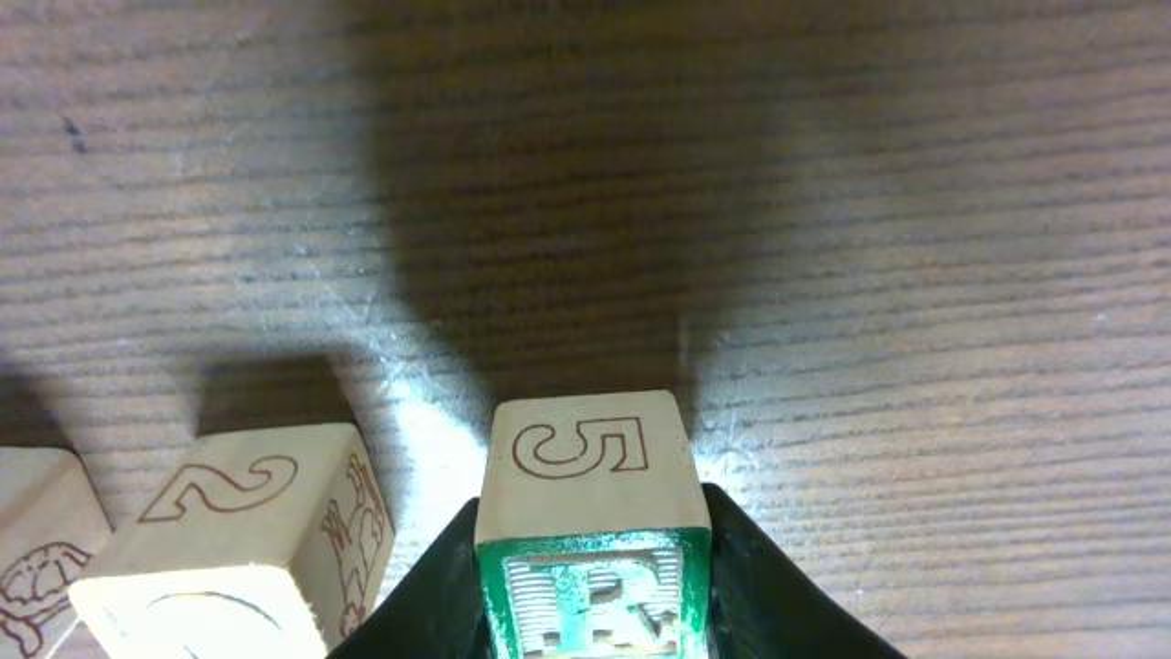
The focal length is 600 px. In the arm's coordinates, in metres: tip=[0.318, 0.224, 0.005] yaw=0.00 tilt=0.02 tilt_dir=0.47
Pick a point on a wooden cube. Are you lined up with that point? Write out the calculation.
Wooden cube: at (591, 522)
Going straight down, the gripper lands at: (578, 544)
Gap right in the picture: about 0.001 m
Gap up in the picture: about 0.017 m
Picture right, in the arm's axes = (cos(yaw), sin(yaw)) = (cos(0.00), sin(0.00)) = (1.000, 0.000)
Picture up, in the arm's axes = (-sin(yaw), cos(yaw)) = (0.000, 1.000)
Move = gap right * picture right + gap up * picture up = 0.001 * (1.000, 0.000) + 0.017 * (0.000, 1.000) = (0.001, 0.017) m
New position = tip + move = (0.318, 0.224) + (0.001, 0.017) = (0.319, 0.241) m
Length of the move = sqrt(0.001^2 + 0.017^2) = 0.017 m
Lined up (within 0.02 m)? 0.017 < 0.02, so yes
